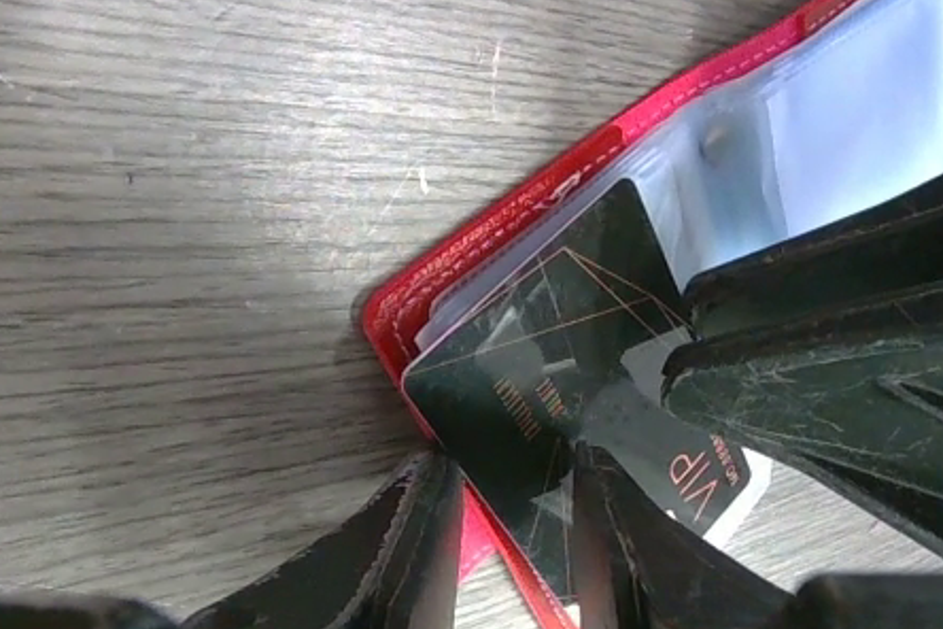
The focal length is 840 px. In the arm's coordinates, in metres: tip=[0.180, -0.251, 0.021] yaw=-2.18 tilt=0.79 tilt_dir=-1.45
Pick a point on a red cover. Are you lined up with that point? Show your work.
Red cover: at (398, 307)
Spot straight below the gripper: (512, 465)
Error right in the picture ≈ -0.016 m
Error up in the picture ≈ 0.030 m
Picture right, in the arm's axes = (cos(yaw), sin(yaw)) = (cos(-2.18), sin(-2.18)) = (-0.572, -0.820)
Picture up, in the arm's axes = (-sin(yaw), cos(yaw)) = (0.820, -0.572)
Move = error right · picture right + error up · picture up = -0.016 · (-0.572, -0.820) + 0.030 · (0.820, -0.572) = (0.034, -0.004) m
New position = tip + move = (0.180, -0.251) + (0.034, -0.004) = (0.214, -0.255) m
Distance to move = √(0.034² + (-0.004)²) = 0.034 m
Lined up (within 0.02 m)? 0.034 ≥ 0.02, so no
